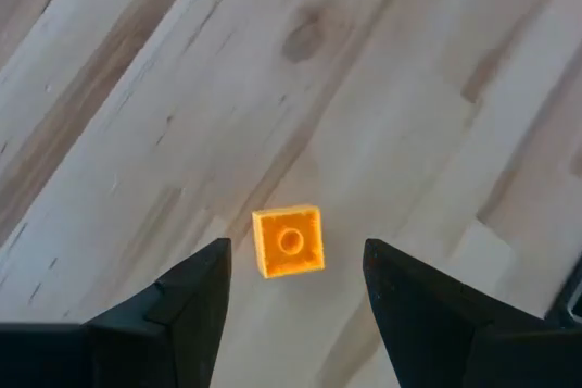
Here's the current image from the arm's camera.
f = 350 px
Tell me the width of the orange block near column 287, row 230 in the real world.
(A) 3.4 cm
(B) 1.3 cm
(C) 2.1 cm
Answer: A
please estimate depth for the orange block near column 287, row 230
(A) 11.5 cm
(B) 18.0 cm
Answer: B
